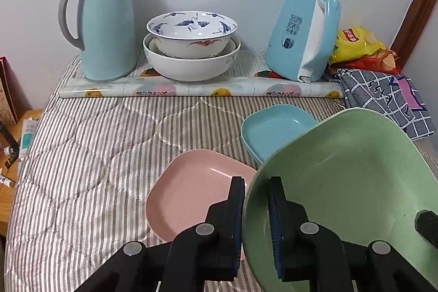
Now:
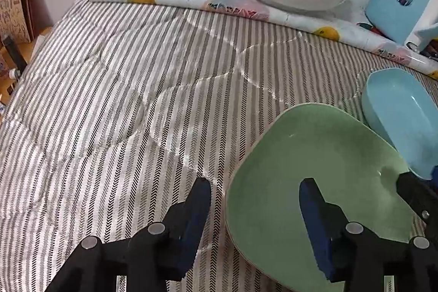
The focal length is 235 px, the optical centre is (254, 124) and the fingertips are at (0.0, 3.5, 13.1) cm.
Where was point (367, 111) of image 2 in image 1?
[244, 145]
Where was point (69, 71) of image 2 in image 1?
[58, 149]
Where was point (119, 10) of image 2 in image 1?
[81, 104]
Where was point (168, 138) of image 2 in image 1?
[119, 182]
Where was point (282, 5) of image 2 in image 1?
[186, 81]
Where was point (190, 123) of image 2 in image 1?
[130, 172]
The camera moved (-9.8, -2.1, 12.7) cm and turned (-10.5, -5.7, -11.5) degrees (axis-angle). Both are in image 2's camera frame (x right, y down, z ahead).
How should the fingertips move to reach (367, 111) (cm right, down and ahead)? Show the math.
Same point in image 1: (244, 145)
Lens distortion: too large to triangulate
Depth ≈ 22.7 cm
Right of the camera ≈ 11.9 cm
Down from the camera ≈ -1.4 cm
Offset = (right, down, depth) - fingertips = (11.9, -1.4, 22.7) - (0.0, 3.5, 13.1) = (11.9, -4.9, 9.6) cm
If I closed now, would that point be between the fingertips? no
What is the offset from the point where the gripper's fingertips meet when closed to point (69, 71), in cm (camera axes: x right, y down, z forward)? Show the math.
Same point in image 1: (58, 149)
Lens distortion: too large to triangulate
Depth ≈ 18.1 cm
Right of the camera ≈ -19.1 cm
Down from the camera ≈ -5.4 cm
Offset = (right, down, depth) - fingertips = (-19.1, -5.4, 18.1) - (0.0, 3.5, 13.1) = (-19.1, -8.9, 5.0) cm
If I closed now, would that point be between the fingertips? no
